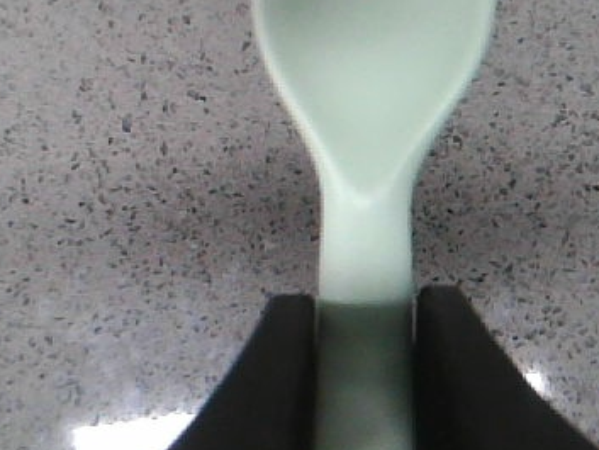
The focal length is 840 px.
Report the depth value at the surface at (403, 377). Use centimeters. Roughly is fine. Answer: 12
camera to the surface at (345, 163) distance pls
Use centimeters. Roughly is fine. Answer: 12
Please tell me whether the surface at (0, 191) or the surface at (336, 257) is farther from the camera. Answer: surface at (0, 191)
Which one is farther, camera-wise: the surface at (474, 16) or the surface at (11, 189)? Answer: surface at (11, 189)
What's the distance from my viewpoint to the surface at (314, 209) in centimeters? Roughly is fine. Answer: 27
What's the 3D distance the surface at (345, 163) to the surface at (474, 16) in centimeters? Roughly is fine. Answer: 3
